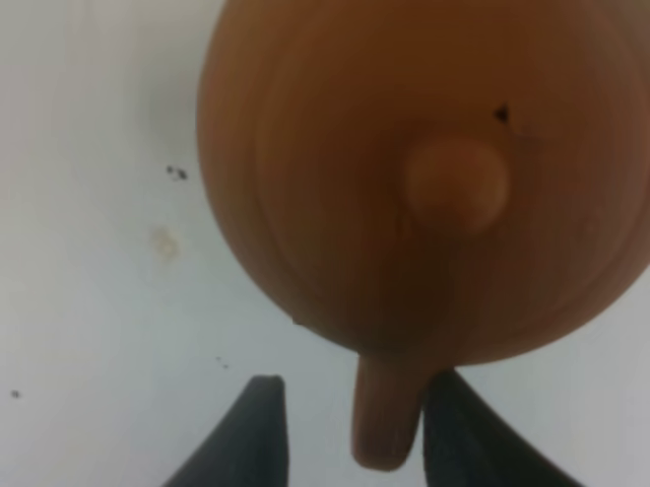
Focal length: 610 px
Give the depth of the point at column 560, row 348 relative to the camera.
157mm
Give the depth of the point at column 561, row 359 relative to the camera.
158mm
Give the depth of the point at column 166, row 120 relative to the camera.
151mm
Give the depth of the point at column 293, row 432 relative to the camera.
178mm
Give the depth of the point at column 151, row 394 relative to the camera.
182mm
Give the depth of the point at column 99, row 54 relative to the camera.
149mm
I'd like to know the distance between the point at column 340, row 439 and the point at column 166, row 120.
100mm
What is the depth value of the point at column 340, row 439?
176mm
